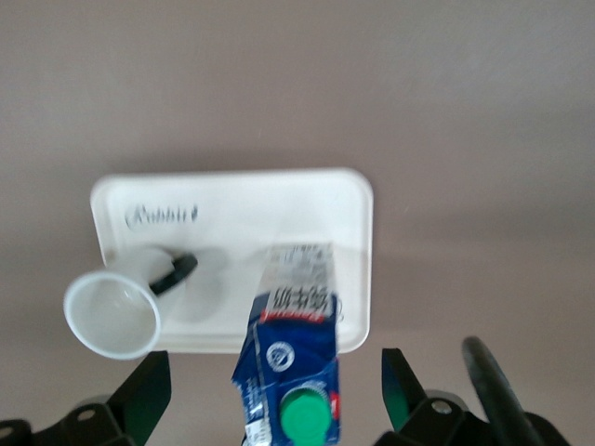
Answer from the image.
Prompt: depth of the surface at (474, 27) relative to the milk @ (293, 358), how much more
Answer in centimeters. Digits only.
Response: 9.9

Prompt: For the surface at (56, 81) and the surface at (300, 348), how much farther from the camera is the first in centimeters? Digits only.
Response: 13.2

Prompt: How far does the surface at (162, 260) lie from the point of view of this shot in centimeters? Digits only.
Response: 38.8

Prompt: distance the surface at (162, 260) and the milk @ (293, 358)
Answer in centimeters. Digits only.
Response: 21.9

Prompt: Give the depth of the surface at (218, 97) relative to the camera. Answer in centimeters. Digits only.
Response: 36.2

Prompt: Give me the range from the camera to the surface at (384, 237). Answer in centimeters. Digits only.
Response: 39.6

Prompt: Tell me how far into the scene the surface at (124, 181) sits, measured from the camera. Answer in centimeters. Digits only.
Response: 39.1

